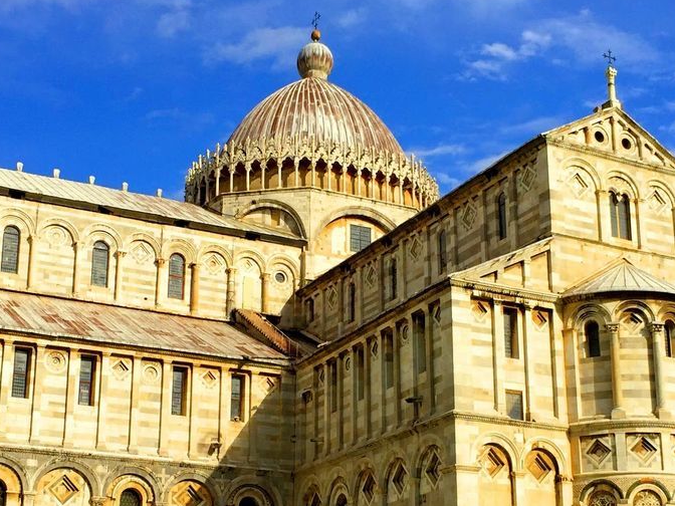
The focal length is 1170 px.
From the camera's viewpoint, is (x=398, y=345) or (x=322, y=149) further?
(x=322, y=149)

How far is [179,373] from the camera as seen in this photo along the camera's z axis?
45.1 meters

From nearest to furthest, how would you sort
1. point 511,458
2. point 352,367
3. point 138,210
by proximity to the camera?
1. point 511,458
2. point 352,367
3. point 138,210

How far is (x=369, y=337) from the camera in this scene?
41509mm

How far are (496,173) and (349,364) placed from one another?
346 inches

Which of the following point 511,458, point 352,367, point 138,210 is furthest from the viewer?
point 138,210

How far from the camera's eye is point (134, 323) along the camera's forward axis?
4760 cm

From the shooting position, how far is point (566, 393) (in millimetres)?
37445

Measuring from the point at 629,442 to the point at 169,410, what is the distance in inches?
689

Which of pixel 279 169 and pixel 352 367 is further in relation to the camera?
pixel 279 169

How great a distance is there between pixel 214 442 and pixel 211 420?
900 millimetres

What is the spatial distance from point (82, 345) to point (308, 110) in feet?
72.1

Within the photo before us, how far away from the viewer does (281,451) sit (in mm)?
45722

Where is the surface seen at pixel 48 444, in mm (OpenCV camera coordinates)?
(-10335, 6845, 41745)

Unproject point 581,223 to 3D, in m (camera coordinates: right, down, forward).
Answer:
(8.33, -1.00, 40.22)

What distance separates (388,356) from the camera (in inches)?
1587

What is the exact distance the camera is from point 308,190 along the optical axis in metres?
57.4

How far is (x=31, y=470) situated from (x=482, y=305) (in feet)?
55.6

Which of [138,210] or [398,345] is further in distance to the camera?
[138,210]

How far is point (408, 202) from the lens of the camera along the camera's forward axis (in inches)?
2354

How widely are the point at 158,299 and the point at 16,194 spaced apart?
748cm

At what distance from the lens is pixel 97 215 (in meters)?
52.0

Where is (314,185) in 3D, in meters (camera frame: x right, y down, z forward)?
(-1.10, -3.29, 57.71)
